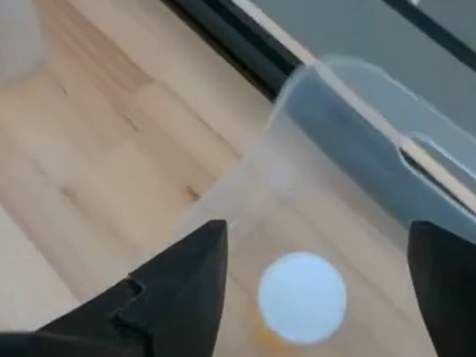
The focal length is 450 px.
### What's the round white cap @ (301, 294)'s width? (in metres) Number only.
0.025

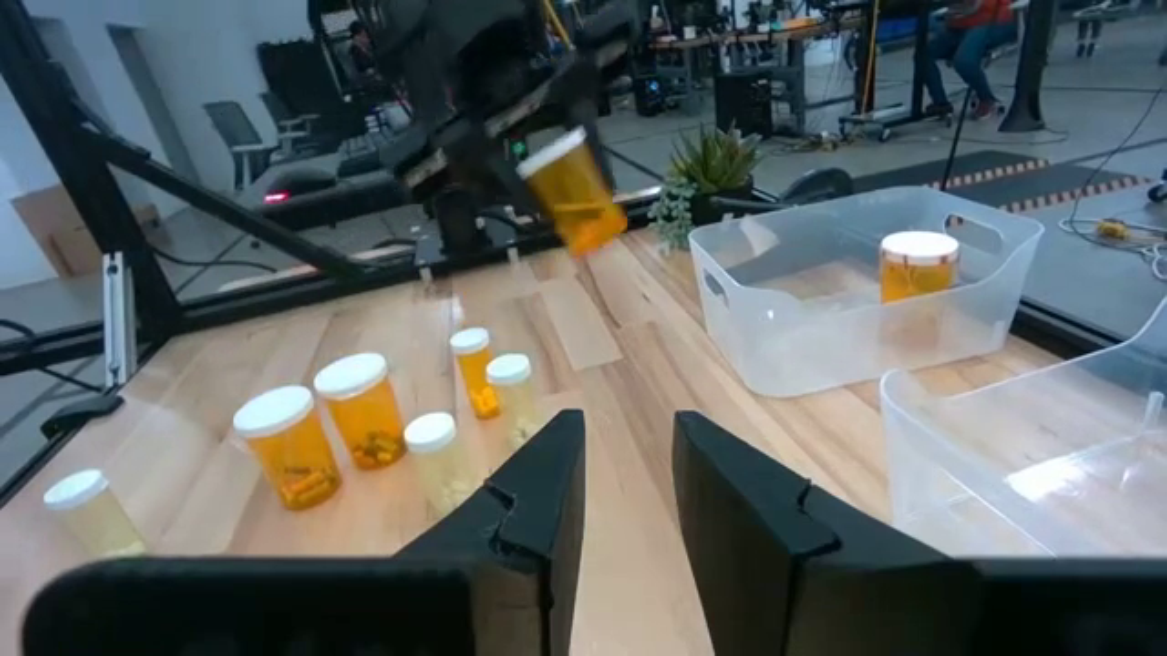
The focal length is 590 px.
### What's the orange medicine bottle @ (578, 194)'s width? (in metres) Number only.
0.040

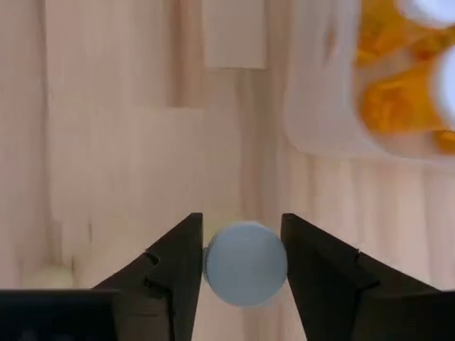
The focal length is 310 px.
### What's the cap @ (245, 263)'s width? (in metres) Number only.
0.024

